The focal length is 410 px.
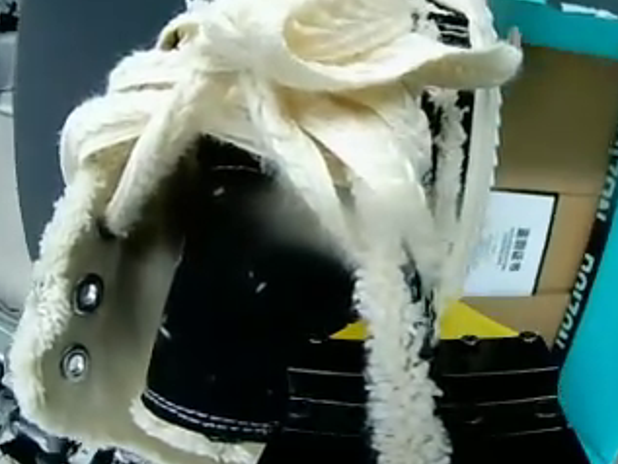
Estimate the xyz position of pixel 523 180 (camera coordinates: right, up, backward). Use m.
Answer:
(0.194, 0.044, -0.338)

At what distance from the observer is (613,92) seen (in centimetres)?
28.6

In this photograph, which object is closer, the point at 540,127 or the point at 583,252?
the point at 540,127

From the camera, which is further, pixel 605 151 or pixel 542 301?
pixel 542 301

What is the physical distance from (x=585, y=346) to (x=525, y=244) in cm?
12.9

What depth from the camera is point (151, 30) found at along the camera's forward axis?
1.119 feet

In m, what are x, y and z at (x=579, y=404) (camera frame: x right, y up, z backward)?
(0.262, -0.199, -0.339)

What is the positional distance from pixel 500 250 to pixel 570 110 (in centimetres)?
15.1

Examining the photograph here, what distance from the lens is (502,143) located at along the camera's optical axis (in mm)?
328

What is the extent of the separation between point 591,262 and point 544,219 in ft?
0.22

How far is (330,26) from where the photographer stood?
7.1cm

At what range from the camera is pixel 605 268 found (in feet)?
1.03

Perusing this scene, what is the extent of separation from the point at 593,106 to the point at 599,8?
0.316ft

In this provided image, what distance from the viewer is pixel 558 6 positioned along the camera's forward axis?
0.502ft

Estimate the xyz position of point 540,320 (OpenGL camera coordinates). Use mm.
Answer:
(239, -106, -387)

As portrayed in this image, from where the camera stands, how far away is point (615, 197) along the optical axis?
302mm

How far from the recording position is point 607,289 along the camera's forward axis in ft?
1.02

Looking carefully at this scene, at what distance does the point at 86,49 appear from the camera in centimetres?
35.9

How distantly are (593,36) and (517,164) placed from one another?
14.8cm

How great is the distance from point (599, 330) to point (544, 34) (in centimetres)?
28.3
